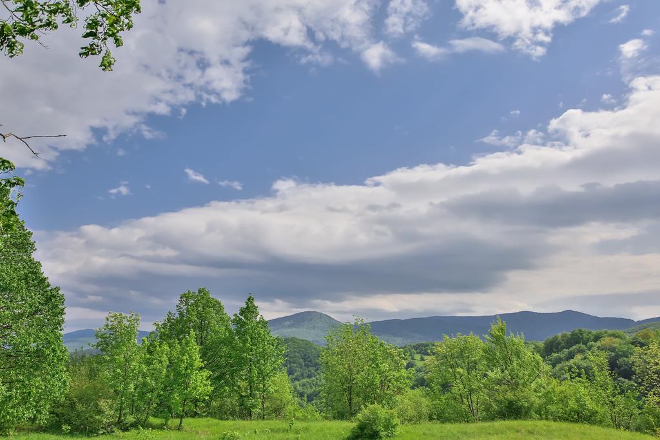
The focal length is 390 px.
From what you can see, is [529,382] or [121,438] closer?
[121,438]

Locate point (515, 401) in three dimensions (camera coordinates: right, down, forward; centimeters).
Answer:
(2030, 1977, 4228)

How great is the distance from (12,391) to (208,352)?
28484 millimetres

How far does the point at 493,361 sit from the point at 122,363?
161 feet

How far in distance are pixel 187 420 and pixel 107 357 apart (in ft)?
40.1

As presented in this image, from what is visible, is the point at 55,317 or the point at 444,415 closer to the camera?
the point at 55,317

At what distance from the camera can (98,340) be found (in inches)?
1822

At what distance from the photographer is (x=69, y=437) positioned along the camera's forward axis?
35.9 m

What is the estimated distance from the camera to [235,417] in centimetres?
5594

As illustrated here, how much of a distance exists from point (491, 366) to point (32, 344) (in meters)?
55.9

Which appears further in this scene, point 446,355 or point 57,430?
point 446,355

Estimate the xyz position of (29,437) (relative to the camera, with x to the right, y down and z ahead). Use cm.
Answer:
(-2532, 1835, 3262)

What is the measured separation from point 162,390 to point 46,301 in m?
16.2

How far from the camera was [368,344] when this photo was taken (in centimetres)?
5344

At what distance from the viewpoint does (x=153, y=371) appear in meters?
43.7

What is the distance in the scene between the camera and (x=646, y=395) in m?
71.8

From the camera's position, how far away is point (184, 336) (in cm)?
5797

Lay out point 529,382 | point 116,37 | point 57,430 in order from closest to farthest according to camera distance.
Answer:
point 116,37
point 57,430
point 529,382

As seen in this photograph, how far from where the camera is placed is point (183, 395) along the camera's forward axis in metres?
42.5

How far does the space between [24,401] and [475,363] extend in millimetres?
53210

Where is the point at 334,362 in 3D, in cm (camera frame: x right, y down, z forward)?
(65, 1918, 5216)

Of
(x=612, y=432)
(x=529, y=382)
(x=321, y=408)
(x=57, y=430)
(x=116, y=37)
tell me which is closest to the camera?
(x=116, y=37)

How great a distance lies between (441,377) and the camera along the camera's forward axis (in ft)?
191
